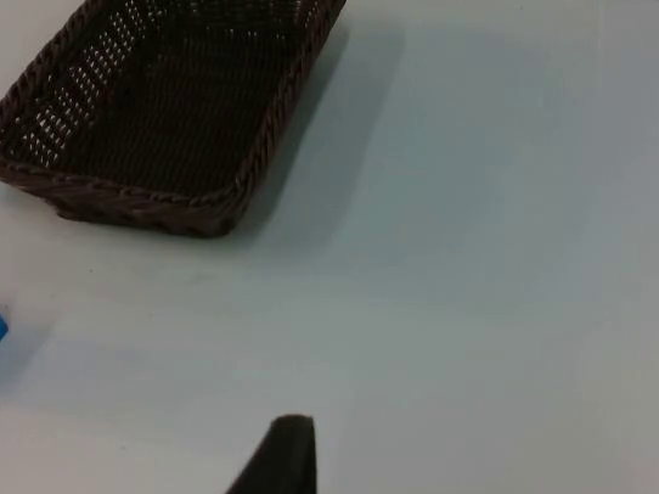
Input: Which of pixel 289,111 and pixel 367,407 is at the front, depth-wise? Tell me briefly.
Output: Going with pixel 367,407.
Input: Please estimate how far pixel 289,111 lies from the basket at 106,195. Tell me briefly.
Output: Just about 141 millimeters.
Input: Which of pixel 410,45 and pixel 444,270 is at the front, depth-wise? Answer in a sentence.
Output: Pixel 444,270 is closest.
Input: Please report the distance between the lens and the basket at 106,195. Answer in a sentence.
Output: I'd say 478 millimeters.
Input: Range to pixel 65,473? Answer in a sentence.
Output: It's about 412 millimeters away.
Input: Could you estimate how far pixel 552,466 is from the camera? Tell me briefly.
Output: Close to 401 millimeters.
